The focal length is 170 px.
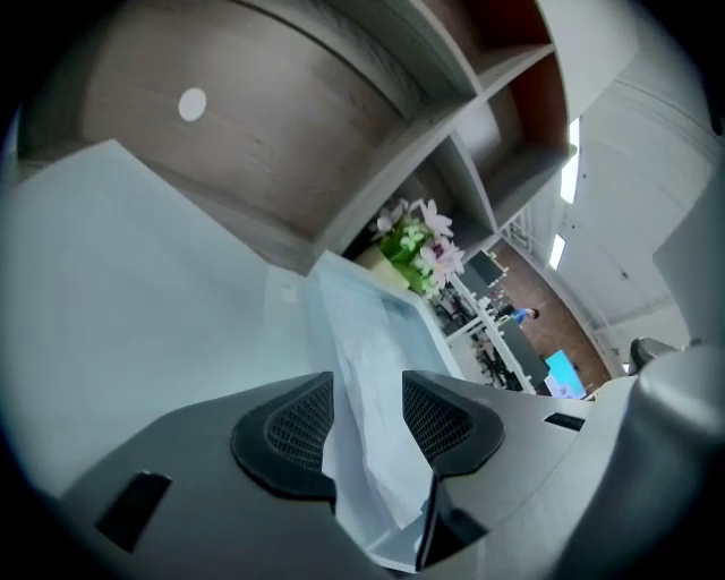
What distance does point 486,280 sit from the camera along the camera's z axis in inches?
84.23

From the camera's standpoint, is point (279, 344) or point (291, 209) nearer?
point (279, 344)

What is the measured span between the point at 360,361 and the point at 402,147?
0.946ft

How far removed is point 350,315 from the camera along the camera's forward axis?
25.3 cm

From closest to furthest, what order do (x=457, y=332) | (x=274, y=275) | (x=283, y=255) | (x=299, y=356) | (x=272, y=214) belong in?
1. (x=299, y=356)
2. (x=274, y=275)
3. (x=283, y=255)
4. (x=272, y=214)
5. (x=457, y=332)

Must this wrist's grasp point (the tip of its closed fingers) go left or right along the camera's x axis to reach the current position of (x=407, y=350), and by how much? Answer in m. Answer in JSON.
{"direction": "right", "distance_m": 0.062}

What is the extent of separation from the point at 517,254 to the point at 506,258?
35.1 cm

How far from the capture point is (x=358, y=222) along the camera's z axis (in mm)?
225

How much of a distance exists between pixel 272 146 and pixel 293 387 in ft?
1.055

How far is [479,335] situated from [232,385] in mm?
4657

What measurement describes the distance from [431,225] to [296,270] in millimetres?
215

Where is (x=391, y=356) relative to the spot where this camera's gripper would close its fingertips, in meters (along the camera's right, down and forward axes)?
(0.030, 0.053, 0.147)

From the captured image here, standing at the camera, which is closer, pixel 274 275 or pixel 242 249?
pixel 242 249

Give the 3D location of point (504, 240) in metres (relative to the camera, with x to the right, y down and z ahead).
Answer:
(4.427, -1.558, 4.548)

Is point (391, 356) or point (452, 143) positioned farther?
point (391, 356)

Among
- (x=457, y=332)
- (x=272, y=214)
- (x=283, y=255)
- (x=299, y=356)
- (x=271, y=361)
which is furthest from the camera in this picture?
(x=457, y=332)

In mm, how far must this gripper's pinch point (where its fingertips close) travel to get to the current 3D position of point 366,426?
105

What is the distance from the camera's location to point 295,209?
0.290 m

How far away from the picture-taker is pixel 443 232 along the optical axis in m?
0.247

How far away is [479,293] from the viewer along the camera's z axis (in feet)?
7.001

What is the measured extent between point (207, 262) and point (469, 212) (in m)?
0.464

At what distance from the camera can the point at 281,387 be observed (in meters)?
0.067

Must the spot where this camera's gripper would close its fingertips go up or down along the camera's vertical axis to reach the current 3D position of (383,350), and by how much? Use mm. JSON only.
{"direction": "down", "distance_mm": 42}

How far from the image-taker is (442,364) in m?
0.247

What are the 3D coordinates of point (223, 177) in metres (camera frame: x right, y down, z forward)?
(-0.238, -0.185, 0.204)

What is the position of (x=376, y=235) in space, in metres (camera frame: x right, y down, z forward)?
(0.016, -0.094, 0.288)

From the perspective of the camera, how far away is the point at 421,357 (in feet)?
0.896
